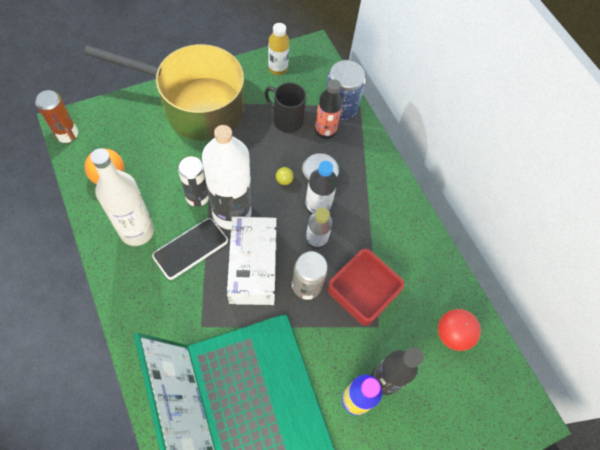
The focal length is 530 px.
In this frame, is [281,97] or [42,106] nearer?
[42,106]

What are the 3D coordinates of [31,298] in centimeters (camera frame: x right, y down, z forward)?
(-90.2, 24.8, 179.7)

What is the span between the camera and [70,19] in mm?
2335

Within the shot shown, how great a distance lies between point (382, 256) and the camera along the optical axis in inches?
47.14

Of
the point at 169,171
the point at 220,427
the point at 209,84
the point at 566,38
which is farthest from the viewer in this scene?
the point at 209,84

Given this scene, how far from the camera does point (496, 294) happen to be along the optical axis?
4.445ft

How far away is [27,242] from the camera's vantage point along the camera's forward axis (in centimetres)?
188.2

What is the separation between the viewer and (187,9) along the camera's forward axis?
240.5cm

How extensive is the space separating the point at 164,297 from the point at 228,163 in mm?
340

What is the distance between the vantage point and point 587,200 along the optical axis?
95.6 centimetres

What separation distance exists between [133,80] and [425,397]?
1.758 meters

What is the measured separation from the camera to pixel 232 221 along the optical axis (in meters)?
1.134

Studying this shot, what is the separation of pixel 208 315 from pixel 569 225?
0.735m

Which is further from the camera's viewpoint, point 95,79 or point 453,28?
point 95,79

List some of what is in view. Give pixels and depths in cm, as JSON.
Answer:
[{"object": "tray", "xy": [365, 286], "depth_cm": 116.1}, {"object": "bottle", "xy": [278, 50], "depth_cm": 132.0}, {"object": "can", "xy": [56, 115], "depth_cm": 117.9}]

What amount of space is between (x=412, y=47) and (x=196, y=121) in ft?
1.819

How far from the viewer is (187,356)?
1.044 m

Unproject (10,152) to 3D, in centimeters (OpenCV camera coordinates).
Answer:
(-110.2, -27.5, 203.2)
